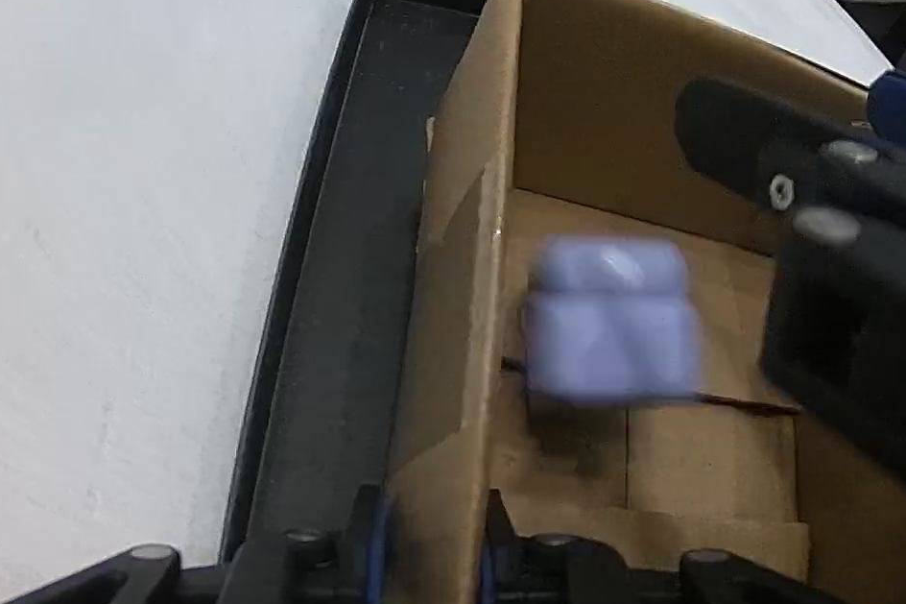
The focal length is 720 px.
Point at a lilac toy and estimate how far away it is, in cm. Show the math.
Pixel: (612, 326)
Endpoints: (524, 321), (697, 321)
Size in pixels = 697 - 524 = 173 px
Physical size ≈ 4.7 cm
Distance from the camera = focal length · physical size / size in pixels = 720 · 4.7 / 173 = 19.6 cm
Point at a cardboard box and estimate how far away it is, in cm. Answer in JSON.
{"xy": [554, 127], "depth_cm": 21.9}
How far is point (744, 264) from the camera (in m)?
0.261
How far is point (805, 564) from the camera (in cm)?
21.1
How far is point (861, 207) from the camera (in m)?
0.066
